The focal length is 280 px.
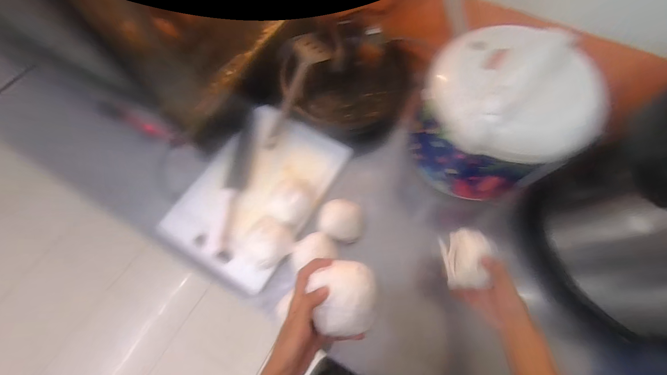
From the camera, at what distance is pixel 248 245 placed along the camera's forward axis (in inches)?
19.50

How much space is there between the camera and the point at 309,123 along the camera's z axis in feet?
1.98

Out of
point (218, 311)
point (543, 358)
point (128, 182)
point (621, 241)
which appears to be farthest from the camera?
point (218, 311)

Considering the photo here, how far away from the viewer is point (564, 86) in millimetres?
396

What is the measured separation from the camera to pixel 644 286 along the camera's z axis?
388 millimetres

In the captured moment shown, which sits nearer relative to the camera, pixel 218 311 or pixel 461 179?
pixel 461 179

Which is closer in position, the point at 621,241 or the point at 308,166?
the point at 621,241

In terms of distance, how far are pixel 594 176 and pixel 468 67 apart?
281 millimetres

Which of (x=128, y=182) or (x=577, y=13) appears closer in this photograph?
(x=577, y=13)

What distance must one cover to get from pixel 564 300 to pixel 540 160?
32.5cm

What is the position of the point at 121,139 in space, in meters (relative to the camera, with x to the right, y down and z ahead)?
(-0.779, -0.175, 1.032)

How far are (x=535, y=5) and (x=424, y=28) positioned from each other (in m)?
0.20

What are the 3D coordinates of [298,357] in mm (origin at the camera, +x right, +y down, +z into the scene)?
(-42, 202, 335)

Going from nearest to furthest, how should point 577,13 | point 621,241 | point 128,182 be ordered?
point 621,241
point 577,13
point 128,182

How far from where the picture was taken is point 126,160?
3.414 feet

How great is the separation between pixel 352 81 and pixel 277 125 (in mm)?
203

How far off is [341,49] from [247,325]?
121.9 cm

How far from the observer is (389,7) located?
0.56m

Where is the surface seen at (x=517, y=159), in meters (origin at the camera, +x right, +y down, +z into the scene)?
(0.268, -0.041, 0.410)

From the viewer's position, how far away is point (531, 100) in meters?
0.39

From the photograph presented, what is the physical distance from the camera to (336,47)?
62.2 cm

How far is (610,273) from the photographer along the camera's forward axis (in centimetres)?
42.0

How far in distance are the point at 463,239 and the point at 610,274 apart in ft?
0.76
